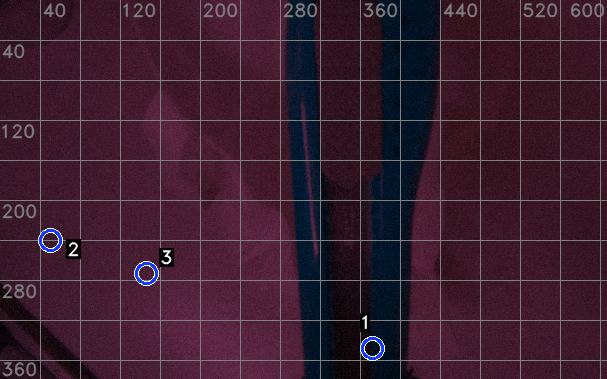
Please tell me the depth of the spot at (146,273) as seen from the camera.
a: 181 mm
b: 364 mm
b
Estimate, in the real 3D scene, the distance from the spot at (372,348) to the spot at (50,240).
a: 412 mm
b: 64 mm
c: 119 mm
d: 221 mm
a
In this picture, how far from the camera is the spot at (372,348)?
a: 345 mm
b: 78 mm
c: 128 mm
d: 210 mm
b
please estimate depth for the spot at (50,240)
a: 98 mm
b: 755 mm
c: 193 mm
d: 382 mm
d
